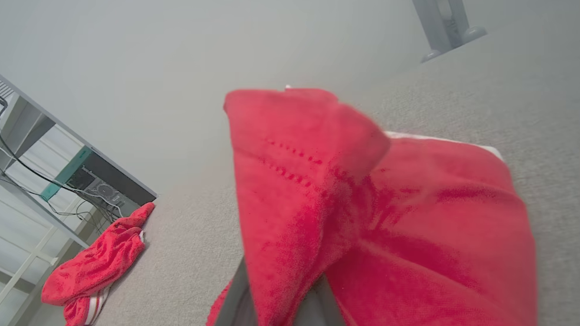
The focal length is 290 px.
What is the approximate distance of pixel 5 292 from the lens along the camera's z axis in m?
1.609

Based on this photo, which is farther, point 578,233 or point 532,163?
point 532,163

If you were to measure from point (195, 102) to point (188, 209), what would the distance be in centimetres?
39.6

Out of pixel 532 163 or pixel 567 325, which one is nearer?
pixel 567 325

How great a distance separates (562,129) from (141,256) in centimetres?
47.6

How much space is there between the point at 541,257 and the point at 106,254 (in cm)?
48.4

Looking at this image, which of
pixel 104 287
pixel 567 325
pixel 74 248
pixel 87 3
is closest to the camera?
pixel 567 325

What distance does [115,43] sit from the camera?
0.659 m

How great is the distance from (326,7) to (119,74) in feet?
1.735

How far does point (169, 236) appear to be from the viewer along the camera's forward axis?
0.404 m

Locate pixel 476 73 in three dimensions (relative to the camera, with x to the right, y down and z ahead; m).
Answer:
(0.172, -0.083, 0.277)

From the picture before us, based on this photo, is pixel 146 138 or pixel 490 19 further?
pixel 146 138

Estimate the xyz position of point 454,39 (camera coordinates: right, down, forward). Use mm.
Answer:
(312, -235, 568)

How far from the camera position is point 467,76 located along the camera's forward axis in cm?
28.1

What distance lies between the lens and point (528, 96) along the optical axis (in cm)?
21.7

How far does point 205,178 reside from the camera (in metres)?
0.496

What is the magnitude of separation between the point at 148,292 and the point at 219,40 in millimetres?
511

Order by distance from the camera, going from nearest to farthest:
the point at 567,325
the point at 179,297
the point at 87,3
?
the point at 567,325 → the point at 179,297 → the point at 87,3

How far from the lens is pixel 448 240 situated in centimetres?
14.7

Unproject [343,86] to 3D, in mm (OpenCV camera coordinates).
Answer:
(117, -167, 650)

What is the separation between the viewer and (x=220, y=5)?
577 mm

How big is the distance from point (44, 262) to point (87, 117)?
161.7cm

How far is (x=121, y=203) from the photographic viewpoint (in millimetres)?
1390
